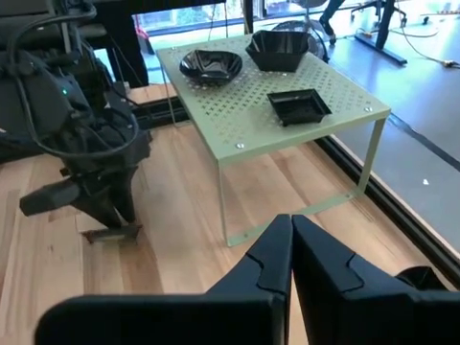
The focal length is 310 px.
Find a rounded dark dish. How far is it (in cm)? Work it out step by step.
Location: (208, 66)
Opposite edges: (179, 65), (240, 68)
Size in pixels = sqrt((240 - 179)**2 + (68 - 65)**2) = 61 px
Actual size ~ 8.3 cm
Depth = focal length * actual size / size in pixels = 310 * 8.3 / 61 = 42.2 cm
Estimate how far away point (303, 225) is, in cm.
9.4
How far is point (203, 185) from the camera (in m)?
0.497
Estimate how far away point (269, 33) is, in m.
0.480
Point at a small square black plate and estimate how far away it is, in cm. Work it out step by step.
Location: (300, 106)
Opposite edges: (275, 110), (325, 104)
Size in pixels = sqrt((325 - 275)**2 + (110 - 104)**2) = 50 px
Actual size ~ 5.9 cm
Depth = focal length * actual size / size in pixels = 310 * 5.9 / 50 = 36.6 cm
